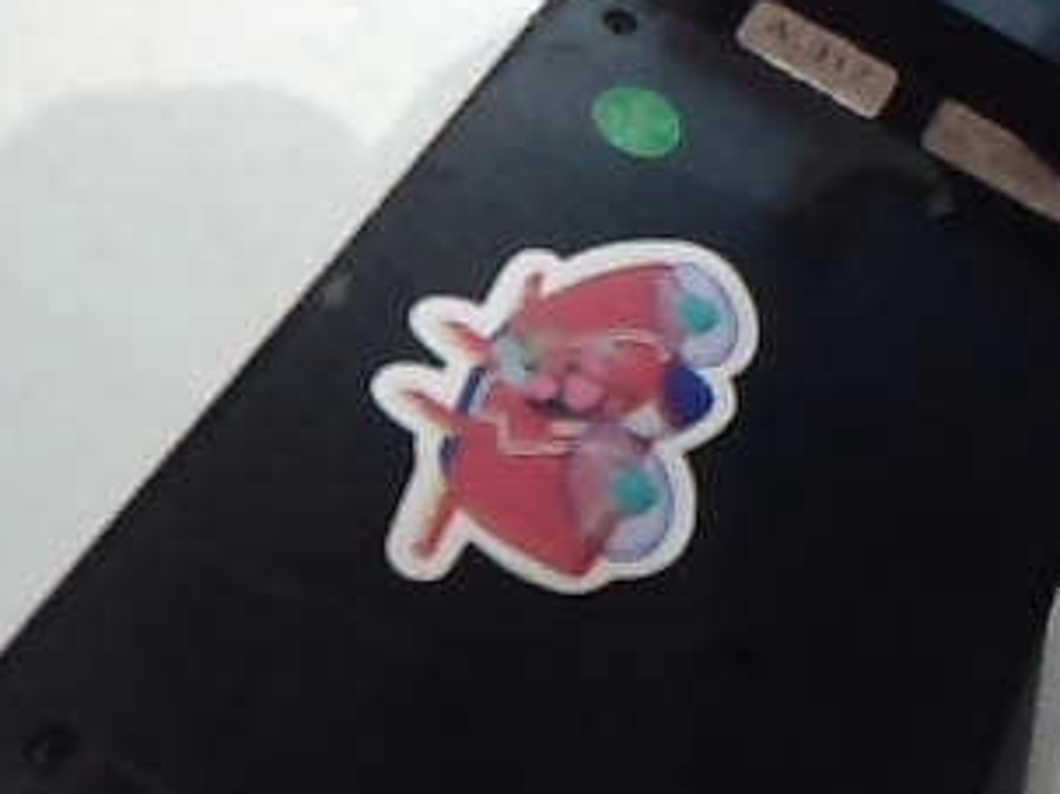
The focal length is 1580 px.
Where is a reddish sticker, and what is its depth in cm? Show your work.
Location: (568, 403)
Edges: (415, 437), (732, 404)
Span in pixels = √((732 - 415)² + (437 - 404)²) = 319 px
Actual span ≈ 3.1 cm
Depth = focal length × actual span / span in pixels = 1580 × 3.1 / 319 = 15.4 cm
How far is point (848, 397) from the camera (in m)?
0.16
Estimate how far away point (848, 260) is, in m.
0.17
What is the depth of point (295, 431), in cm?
14.1
